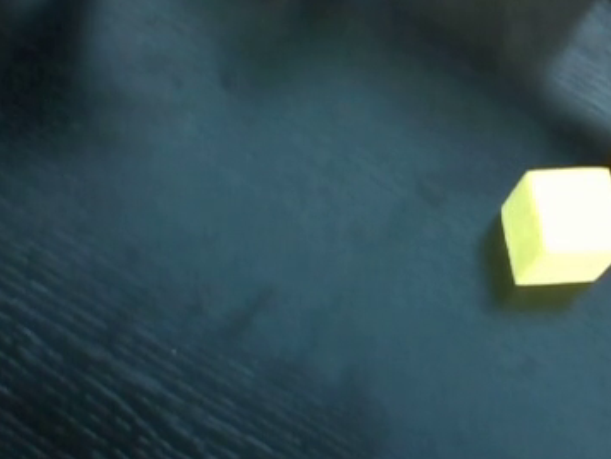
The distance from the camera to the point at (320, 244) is 42cm.
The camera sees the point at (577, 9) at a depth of 50cm.
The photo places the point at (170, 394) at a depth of 38cm.
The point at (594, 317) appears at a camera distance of 43cm.
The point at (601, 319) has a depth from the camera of 43cm.
